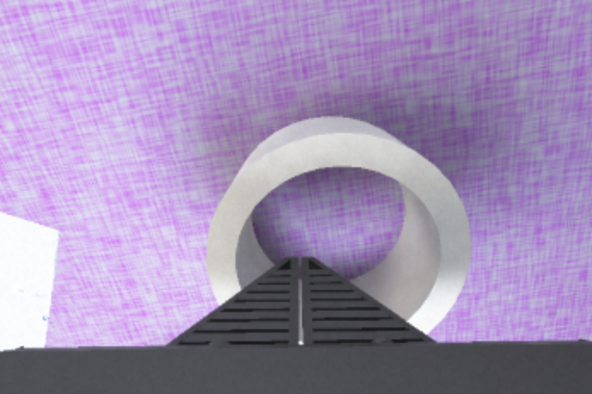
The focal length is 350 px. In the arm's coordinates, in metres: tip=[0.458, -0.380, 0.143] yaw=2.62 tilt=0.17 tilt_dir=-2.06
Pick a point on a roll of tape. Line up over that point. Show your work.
Roll of tape: pixel (418, 248)
Spot straight below the gripper: (299, 215)
Offset right in the image ≈ 0.051 m
Offset up in the image ≈ -0.005 m
Image right, in the arm's axes = (cos(yaw), sin(yaw)) = (cos(2.62), sin(2.62)) = (-0.867, 0.498)
Image up, in the arm's axes = (-sin(yaw), cos(yaw)) = (-0.498, -0.867)
Move = offset right × image right + offset up × image up = 0.051 × (-0.867, 0.498) + (-0.005) × (-0.498, -0.867) = (-0.042, 0.030) m
New position = tip + move = (0.458, -0.380) + (-0.042, 0.030) = (0.416, -0.350) m
Length of the move = √((-0.042)² + 0.030²) = 0.052 m
Lined up before moving (within 0.02 m)? 0.052 ≥ 0.02, so no
